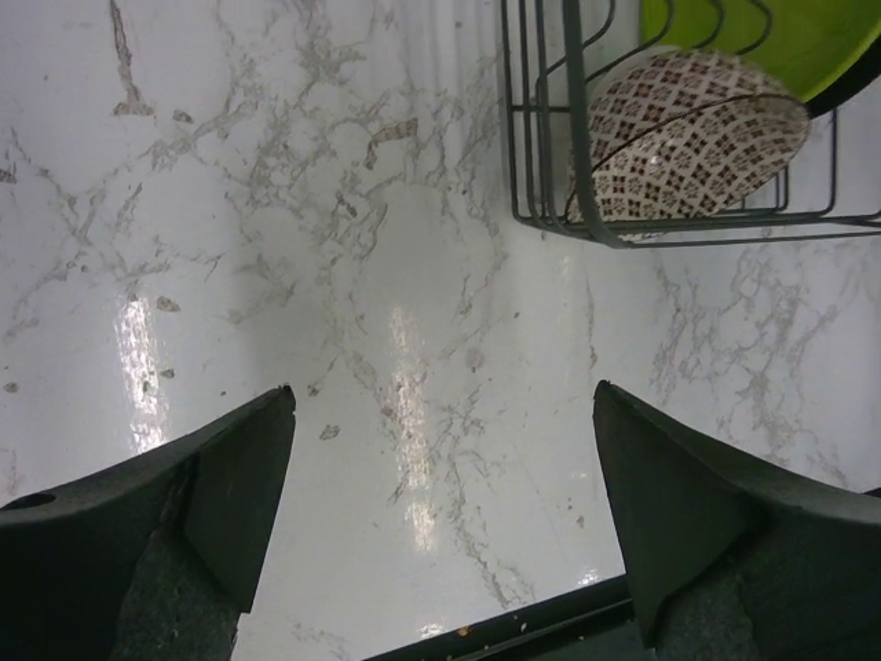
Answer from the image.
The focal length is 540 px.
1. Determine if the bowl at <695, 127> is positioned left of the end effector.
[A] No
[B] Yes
[A]
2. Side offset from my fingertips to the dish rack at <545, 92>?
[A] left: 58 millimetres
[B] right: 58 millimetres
[B]
